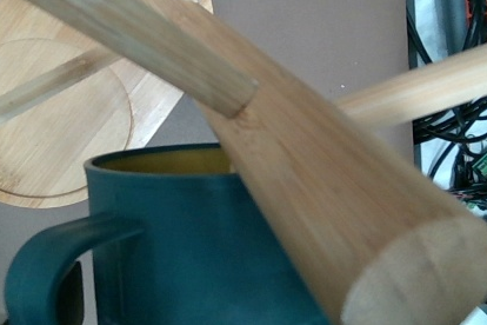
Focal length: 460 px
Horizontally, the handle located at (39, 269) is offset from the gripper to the left.
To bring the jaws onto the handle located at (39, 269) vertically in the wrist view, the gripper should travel 36 millimetres up.
